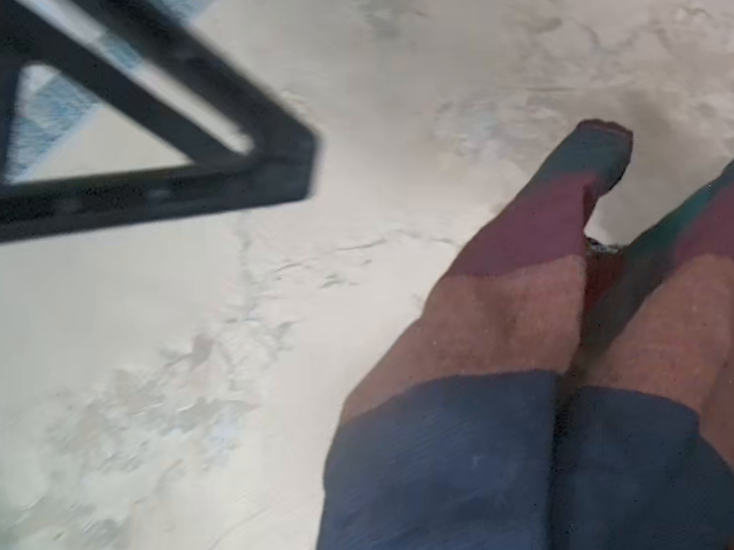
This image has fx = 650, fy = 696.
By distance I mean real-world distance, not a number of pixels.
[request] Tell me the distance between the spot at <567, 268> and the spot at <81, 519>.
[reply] 31.5 cm
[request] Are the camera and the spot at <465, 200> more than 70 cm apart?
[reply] Nope
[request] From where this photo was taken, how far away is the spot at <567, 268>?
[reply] 17.0 cm
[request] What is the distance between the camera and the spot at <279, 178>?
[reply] 14.9 cm
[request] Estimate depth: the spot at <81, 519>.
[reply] 38.6 cm
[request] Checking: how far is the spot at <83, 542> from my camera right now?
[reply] 38.0 cm
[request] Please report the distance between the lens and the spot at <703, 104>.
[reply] 31.4 cm
